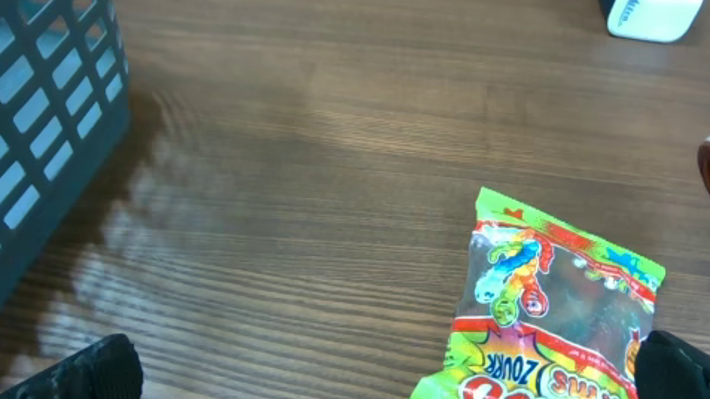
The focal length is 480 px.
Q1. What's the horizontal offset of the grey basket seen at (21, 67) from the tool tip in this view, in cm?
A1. Looks like 19.1 cm to the left.

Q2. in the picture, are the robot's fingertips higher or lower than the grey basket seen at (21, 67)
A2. In the picture, the robot's fingertips appear lower than the grey basket seen at (21, 67).

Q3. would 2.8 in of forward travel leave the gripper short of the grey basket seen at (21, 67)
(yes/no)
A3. Yes.

